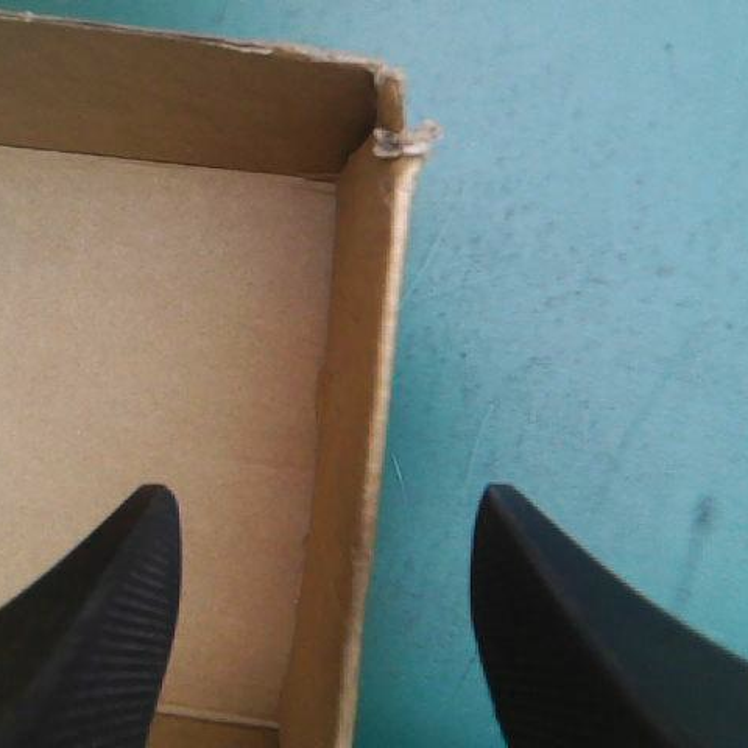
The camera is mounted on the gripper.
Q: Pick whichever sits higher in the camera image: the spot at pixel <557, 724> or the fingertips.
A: the fingertips
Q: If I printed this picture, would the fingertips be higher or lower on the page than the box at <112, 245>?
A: lower
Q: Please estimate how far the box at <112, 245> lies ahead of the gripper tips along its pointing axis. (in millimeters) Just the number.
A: 138
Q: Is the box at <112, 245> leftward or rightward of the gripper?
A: left
